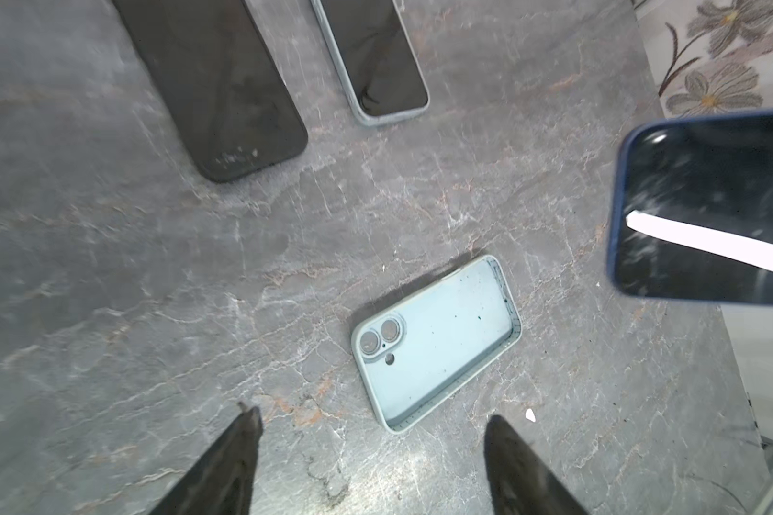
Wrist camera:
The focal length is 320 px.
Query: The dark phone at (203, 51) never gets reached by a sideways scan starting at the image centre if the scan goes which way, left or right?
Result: right
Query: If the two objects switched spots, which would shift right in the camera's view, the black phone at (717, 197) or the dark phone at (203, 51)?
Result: the dark phone
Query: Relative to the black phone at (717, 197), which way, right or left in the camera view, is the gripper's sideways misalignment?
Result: left
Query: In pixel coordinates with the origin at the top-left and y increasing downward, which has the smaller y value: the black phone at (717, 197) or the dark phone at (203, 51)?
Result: the dark phone
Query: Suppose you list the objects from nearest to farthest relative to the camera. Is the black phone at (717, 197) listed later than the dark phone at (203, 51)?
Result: no
